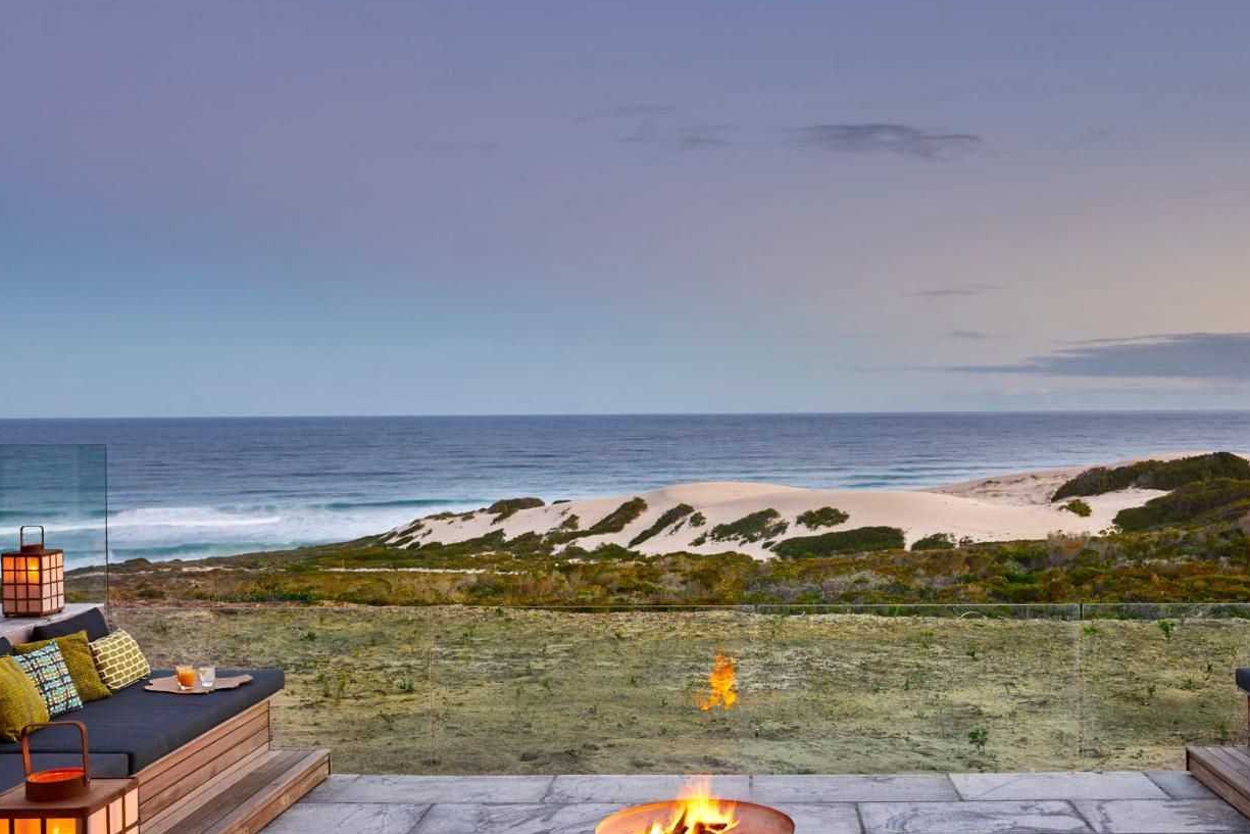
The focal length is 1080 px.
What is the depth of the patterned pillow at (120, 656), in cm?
536.9
